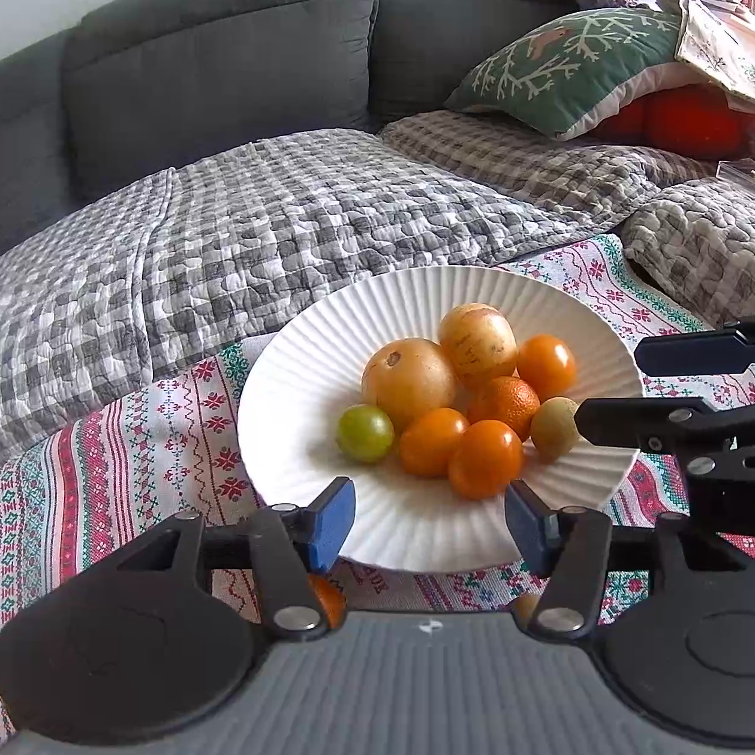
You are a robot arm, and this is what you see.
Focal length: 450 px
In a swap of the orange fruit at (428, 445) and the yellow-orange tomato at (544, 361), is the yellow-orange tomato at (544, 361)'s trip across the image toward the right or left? Left
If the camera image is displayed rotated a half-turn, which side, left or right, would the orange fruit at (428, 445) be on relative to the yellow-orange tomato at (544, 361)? Right
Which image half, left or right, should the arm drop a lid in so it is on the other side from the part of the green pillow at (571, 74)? Left
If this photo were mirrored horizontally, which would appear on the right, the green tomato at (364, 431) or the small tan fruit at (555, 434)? The green tomato
